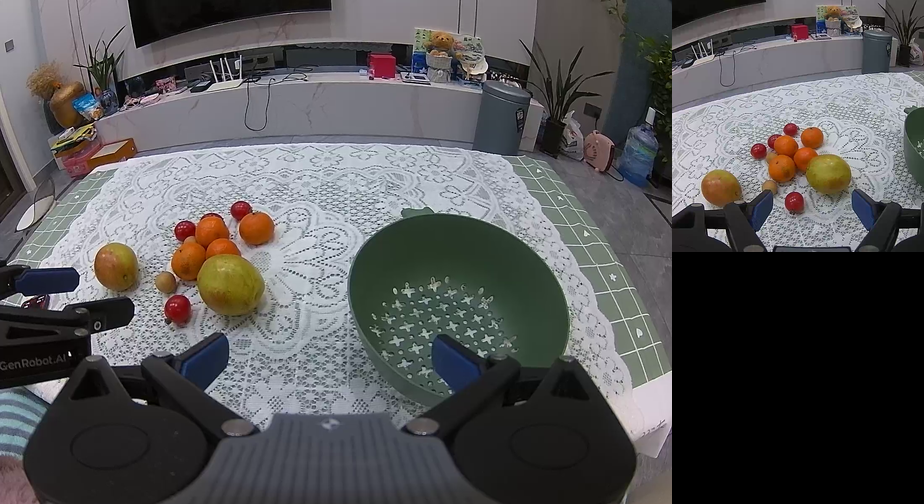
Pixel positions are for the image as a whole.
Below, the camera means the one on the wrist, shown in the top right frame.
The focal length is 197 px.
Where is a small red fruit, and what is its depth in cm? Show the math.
Location: (794, 202)
Endpoints: (794, 191), (794, 214)
Size in pixels = 214 - 191 = 23 px
Real size ≈ 3.5 cm
Distance = focal length · real size / size in pixels = 197 · 3.5 / 23 = 30.0 cm
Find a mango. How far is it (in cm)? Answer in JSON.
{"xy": [721, 187], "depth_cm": 27.7}
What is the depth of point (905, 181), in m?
0.324
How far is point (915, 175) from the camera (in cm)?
28.7
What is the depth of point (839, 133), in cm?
43.0
